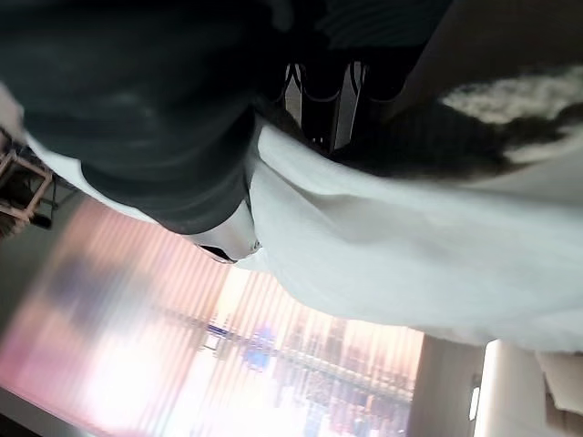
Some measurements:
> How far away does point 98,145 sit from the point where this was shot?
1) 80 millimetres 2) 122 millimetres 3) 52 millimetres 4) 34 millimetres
2
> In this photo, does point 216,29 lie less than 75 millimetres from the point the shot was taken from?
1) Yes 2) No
2
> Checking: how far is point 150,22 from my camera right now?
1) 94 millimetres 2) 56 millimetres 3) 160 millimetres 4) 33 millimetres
1
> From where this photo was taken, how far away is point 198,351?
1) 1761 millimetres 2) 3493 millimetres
1
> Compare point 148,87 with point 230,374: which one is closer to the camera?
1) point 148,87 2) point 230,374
1
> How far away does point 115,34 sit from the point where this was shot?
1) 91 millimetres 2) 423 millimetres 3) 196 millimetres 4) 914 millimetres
1
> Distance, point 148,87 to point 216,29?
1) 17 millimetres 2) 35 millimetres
2
